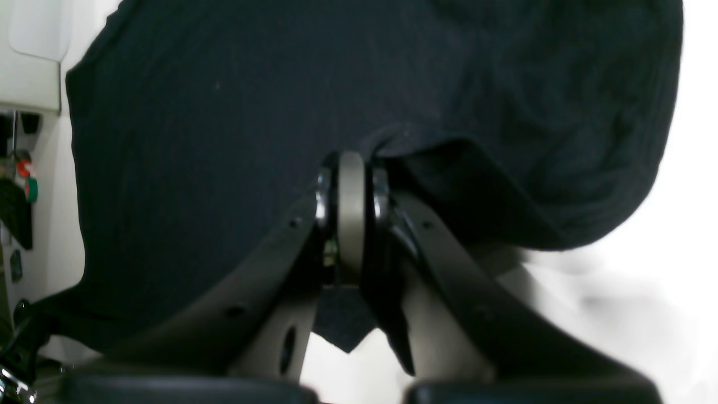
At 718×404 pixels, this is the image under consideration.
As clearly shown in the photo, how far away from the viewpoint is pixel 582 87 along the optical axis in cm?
14.2

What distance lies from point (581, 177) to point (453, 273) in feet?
0.358

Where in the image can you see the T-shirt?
[225, 112]

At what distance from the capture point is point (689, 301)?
0.434 feet

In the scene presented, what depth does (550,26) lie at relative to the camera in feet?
0.512

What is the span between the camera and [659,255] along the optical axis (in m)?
0.138

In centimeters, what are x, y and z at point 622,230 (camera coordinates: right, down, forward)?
(12.1, 1.3, 14.0)

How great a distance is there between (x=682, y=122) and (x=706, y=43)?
3.5 cm

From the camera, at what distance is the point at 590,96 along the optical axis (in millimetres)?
138

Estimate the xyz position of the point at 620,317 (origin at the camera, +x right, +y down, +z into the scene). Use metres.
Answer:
(0.124, 0.055, 0.145)

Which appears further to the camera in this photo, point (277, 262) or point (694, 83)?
point (694, 83)

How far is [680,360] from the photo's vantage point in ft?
0.439

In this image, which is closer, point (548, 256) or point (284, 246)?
point (284, 246)

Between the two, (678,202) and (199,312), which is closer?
(199,312)

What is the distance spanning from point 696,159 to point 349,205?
0.155m

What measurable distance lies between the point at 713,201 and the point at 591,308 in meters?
0.068

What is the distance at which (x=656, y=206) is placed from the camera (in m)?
0.137

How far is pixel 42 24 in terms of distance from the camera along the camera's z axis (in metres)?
0.491
